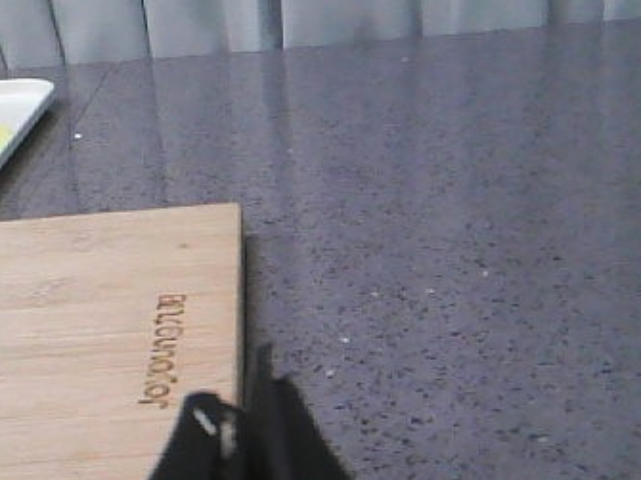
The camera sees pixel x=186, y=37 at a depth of 30 in.
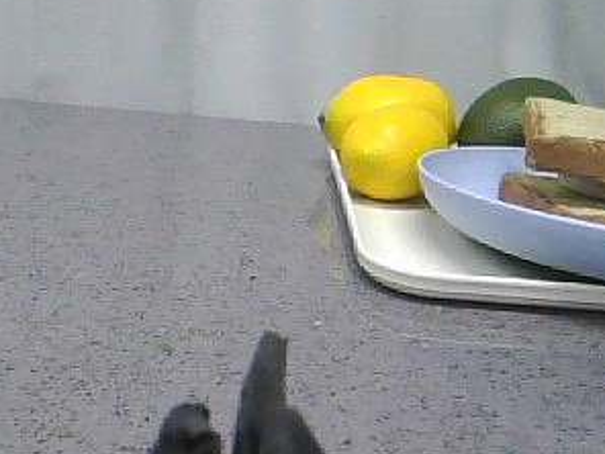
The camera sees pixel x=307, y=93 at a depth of 31 in.
